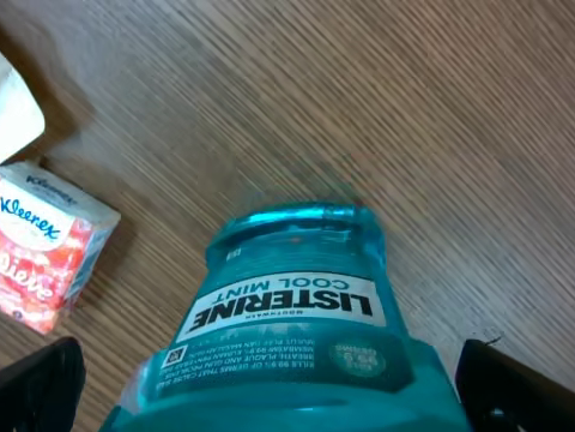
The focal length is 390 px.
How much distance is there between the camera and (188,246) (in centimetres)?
20.0

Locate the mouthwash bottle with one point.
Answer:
[292, 318]

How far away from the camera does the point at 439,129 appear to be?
0.576 feet

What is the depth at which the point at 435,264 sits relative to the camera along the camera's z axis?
19.6 centimetres

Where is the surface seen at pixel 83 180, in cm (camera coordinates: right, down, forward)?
(-10.4, -1.8, 19.2)

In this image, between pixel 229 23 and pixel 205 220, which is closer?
pixel 229 23

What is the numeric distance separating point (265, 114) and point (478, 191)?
10.5cm

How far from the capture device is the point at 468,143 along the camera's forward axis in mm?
177

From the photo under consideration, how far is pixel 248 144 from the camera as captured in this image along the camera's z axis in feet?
0.597

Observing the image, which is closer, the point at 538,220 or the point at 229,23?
the point at 229,23

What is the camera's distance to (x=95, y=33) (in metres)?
0.170

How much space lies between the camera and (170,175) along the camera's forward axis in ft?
0.619

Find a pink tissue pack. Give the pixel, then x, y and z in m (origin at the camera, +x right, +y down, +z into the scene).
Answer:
(28,245), at (-0.119, 0.013, 0.172)

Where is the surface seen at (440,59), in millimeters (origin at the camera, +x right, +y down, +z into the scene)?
(65, -66, 167)

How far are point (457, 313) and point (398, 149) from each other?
3.64 inches

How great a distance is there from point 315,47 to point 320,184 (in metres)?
0.061

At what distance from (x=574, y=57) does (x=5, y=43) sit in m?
0.250

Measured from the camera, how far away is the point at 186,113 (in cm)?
17.9
